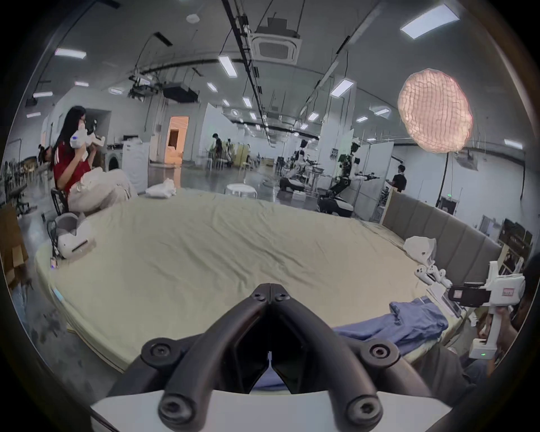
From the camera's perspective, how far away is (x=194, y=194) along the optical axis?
104.7 cm

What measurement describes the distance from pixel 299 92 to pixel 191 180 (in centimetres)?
625.1

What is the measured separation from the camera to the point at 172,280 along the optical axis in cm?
34.1

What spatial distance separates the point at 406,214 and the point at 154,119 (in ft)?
28.172

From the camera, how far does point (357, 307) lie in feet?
1.207

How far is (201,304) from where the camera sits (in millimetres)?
305

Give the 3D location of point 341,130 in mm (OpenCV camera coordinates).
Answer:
(2829, -3449, 5353)

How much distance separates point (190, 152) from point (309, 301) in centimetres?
749.6

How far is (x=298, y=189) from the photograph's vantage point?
4.191 metres

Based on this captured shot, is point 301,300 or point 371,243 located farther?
point 371,243

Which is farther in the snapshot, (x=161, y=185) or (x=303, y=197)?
(x=303, y=197)

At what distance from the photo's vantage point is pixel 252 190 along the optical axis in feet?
5.498

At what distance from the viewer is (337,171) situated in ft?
9.820

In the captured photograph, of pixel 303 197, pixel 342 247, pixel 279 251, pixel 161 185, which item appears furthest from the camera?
pixel 303 197

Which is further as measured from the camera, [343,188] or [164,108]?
[164,108]

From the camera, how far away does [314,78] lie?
478.4 cm

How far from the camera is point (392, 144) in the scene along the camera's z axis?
221.5 cm

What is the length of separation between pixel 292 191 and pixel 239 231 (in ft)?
12.132

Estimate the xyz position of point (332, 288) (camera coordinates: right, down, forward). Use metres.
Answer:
(0.192, 0.224, 0.441)

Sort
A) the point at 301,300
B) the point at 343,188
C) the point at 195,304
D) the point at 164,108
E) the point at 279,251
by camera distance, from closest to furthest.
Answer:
1. the point at 195,304
2. the point at 301,300
3. the point at 279,251
4. the point at 343,188
5. the point at 164,108

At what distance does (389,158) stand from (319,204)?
1681mm

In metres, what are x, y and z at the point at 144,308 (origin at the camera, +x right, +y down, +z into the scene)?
(-0.275, 0.201, 0.238)

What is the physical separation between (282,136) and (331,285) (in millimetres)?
7639
